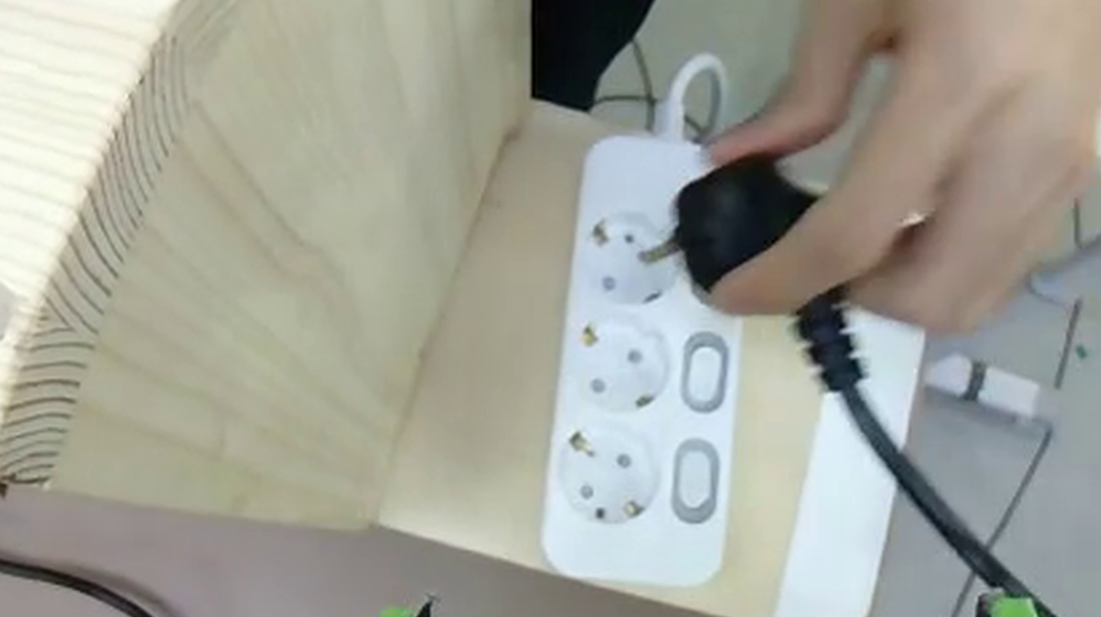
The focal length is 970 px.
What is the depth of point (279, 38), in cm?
14.9
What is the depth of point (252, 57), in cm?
14.2
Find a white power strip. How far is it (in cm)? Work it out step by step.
Location: (645, 404)
Edge pixels: (629, 580), (670, 139)
Span in pixels = √((670 − 629)² + (580 − 139)²) = 443 px
Physical span ≈ 17.6 cm
Distance = focal length × physical span / span in pixels = 970 × 17.6 / 443 = 38.5 cm
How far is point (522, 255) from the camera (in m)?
0.415
